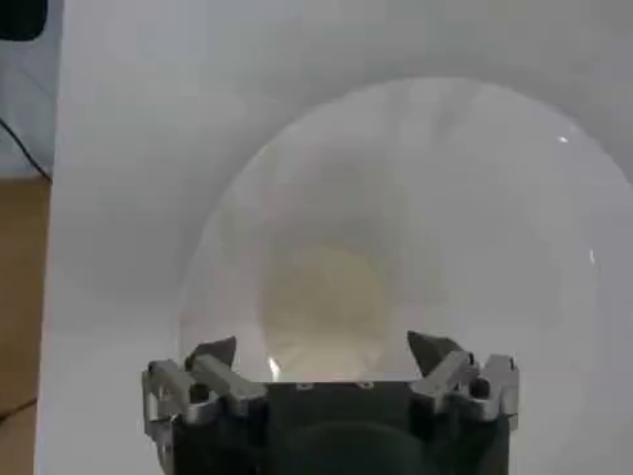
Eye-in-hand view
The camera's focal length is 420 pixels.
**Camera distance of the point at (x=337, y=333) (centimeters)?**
Maybe 25.3 centimeters.

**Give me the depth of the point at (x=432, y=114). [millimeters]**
Its depth is about 250 millimeters.

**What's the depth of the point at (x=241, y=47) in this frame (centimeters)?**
The depth is 25.1 centimeters.

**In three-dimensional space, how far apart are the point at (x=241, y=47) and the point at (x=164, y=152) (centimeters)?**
Roughly 7.8 centimeters.

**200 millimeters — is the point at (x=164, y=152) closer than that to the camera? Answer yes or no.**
No

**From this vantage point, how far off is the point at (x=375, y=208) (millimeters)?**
Roughly 255 millimeters.

